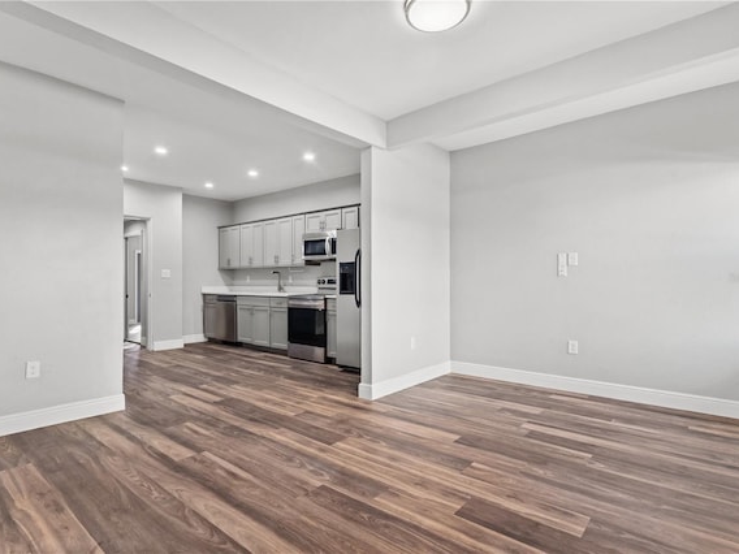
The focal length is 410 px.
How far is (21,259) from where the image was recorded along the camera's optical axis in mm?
2938

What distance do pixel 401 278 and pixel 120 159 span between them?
9.16 ft

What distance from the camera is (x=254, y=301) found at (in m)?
6.56

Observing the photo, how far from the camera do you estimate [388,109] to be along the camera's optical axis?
376 centimetres

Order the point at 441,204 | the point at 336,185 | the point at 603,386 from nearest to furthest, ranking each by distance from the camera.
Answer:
the point at 603,386 → the point at 441,204 → the point at 336,185

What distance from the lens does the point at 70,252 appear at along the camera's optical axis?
3.18 metres

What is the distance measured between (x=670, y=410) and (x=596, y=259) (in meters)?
1.44

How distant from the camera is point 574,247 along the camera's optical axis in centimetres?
419

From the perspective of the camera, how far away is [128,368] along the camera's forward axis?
16.5 ft

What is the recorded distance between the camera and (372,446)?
108 inches

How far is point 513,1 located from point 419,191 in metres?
2.35

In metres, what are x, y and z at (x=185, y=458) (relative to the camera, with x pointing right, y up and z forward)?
(-1.14, -1.12, 2.51)

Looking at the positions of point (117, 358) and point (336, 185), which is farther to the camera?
point (336, 185)

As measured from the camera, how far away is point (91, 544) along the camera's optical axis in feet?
5.56

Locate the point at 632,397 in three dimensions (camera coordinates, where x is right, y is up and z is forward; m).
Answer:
(2.40, -1.10, 3.81)

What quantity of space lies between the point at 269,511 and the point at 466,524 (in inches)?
36.2

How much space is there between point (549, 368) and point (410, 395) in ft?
4.99

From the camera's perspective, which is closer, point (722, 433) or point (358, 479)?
point (358, 479)

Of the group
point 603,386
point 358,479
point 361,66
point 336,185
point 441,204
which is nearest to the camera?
point 358,479

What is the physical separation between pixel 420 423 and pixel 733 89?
3681 mm

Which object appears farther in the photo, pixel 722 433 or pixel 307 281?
pixel 307 281

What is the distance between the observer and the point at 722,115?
11.3 ft

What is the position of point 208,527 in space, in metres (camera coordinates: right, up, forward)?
(-0.72, -1.12, 1.82)
